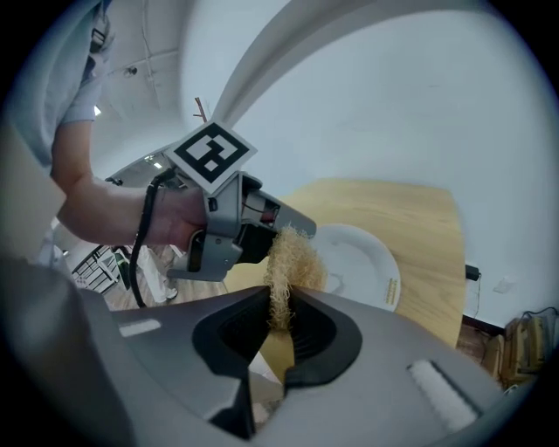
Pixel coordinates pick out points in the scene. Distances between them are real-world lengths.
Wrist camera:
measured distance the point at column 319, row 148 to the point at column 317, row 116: 15 cm
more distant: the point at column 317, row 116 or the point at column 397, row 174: the point at column 317, row 116
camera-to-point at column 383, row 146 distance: 35 cm
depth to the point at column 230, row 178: 11 cm
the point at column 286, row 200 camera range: 50 cm
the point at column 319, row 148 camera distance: 56 cm
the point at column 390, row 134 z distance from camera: 31 cm
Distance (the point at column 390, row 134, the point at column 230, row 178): 52 cm
